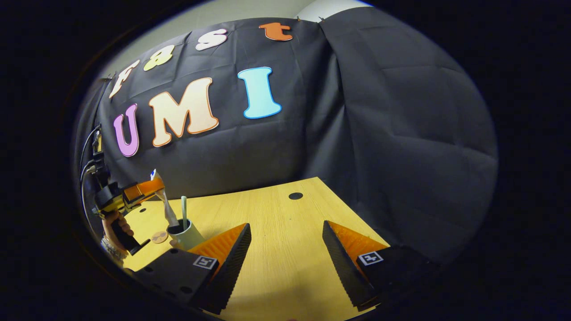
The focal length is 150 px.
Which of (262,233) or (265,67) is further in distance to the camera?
(265,67)

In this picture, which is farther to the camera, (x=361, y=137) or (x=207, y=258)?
(x=361, y=137)

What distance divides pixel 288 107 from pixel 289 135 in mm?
150

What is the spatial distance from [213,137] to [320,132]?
49.8cm

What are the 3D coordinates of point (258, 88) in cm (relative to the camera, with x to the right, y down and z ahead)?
(-12.1, -38.6, 55.6)

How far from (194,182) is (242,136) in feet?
1.161

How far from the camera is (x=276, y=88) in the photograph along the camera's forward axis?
1.866 feet

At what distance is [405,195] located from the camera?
416 mm

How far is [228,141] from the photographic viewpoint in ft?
1.931

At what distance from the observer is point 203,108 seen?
52.4 centimetres

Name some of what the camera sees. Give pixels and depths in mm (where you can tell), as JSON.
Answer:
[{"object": "round brown coaster", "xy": [159, 236]}, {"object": "pale cup", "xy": [186, 235], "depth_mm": 225}, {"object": "pale green toothbrush", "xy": [184, 212], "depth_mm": 278}, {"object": "wooden desktop", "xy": [277, 263], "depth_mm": 225}]

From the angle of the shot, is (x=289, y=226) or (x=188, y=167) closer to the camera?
(x=289, y=226)

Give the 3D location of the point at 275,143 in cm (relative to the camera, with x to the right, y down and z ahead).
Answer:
(-4.5, -10.5, 63.4)

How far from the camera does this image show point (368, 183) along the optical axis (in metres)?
0.626

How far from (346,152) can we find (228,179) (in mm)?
594

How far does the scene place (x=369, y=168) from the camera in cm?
60.3

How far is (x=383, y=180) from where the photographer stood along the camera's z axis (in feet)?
1.731

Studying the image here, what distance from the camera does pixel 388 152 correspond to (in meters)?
0.479
